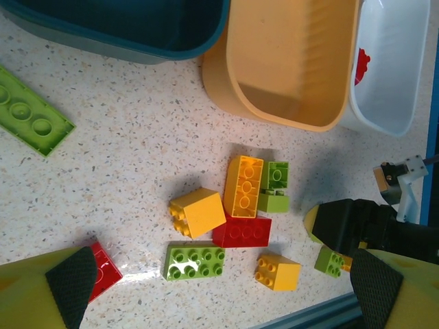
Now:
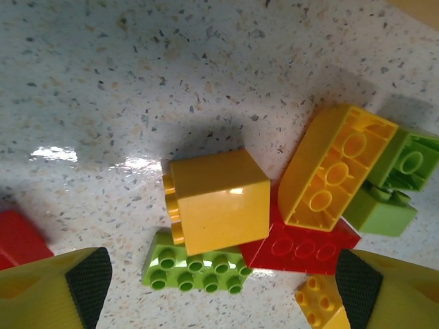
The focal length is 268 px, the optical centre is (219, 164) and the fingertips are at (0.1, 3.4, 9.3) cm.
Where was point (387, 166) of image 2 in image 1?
[267, 179]
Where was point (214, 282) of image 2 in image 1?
[206, 268]
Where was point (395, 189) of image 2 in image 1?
[276, 189]
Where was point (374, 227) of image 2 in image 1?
[273, 208]
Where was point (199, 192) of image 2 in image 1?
[191, 203]
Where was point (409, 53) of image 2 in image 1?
[258, 131]
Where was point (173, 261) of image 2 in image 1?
[182, 256]
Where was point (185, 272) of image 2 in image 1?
[189, 266]
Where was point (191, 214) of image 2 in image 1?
[190, 214]
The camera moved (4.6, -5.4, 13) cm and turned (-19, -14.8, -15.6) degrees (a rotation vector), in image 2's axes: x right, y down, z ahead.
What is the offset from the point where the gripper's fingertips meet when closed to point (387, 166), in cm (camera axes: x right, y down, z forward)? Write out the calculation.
Same point in image 1: (267, 179)
Lens distortion: small
With the camera's turn undone = (267, 179) rotated by (19, 14.8, 15.6) degrees = (352, 111)
Shift in y = 111 − 166 = -55 px
Pixels from centre = 111 − 164 = -53 px
Depth = (focal length × move down − pixels from centre × move ahead) ÷ shift = (268 × (-5.4) − (-53) × 13) ÷ (-55) = (-1447.2 − (-689)) ÷ (-55) = -758.2 ÷ (-55) = 13.8 cm
Right of the camera = (x − centre x) × depth ÷ focal length = (387 − 219) × 13.8 ÷ 268 = 8.7 cm
Down from the camera = (y − centre y) × depth ÷ focal length = (166 − 164) × 13.8 ÷ 268 = 0.1 cm
From the fingertips = (right, down, depth) − fingertips = (8.7, 0.1, 13.8) − (0.1, 3.4, 9.3) = (8.6, -3.3, 4.5) cm
Would closing now pinch that exact spot? no
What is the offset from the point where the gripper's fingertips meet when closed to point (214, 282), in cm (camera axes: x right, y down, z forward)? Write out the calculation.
Same point in image 1: (206, 268)
Lens distortion: small
With the camera's turn undone = (206, 268) rotated by (19, 14.8, 15.6) degrees = (260, 178)
Shift in y = 178 − 282 = -104 px
Pixels from centre = 178 − 164 = 14 px
Depth = (focal length × move down − pixels from centre × move ahead) ÷ shift = (268 × (-5.4) − 14 × 13) ÷ (-104) = (-1447.2 − 182) ÷ (-104) = -1629.2 ÷ (-104) = 15.7 cm
Right of the camera = (x − centre x) × depth ÷ focal length = (214 − 219) × 15.7 ÷ 268 = -0.3 cm
Down from the camera = (y − centre y) × depth ÷ focal length = (282 − 164) × 15.7 ÷ 268 = 6.9 cm
From the fingertips = (right, down, depth) − fingertips = (-0.3, 6.9, 15.7) − (0.1, 3.4, 9.3) = (-0.4, 3.5, 6.4) cm
Would closing now pinch that exact spot? no
